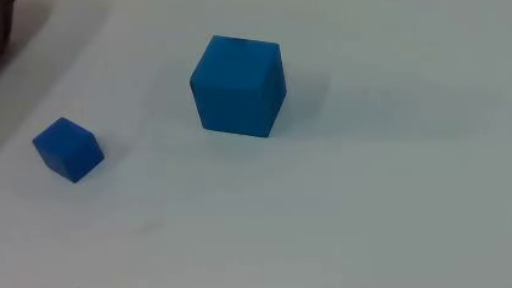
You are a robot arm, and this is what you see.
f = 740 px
How far does the small blue block located at (68, 150) lie from the point of view of this shot? Answer: 49.7 cm
Width of the small blue block located at (68, 150) greater than 6 cm? Answer: no
Estimate the distance between the camera and the large blue block located at (237, 85). Answer: 49.8 cm
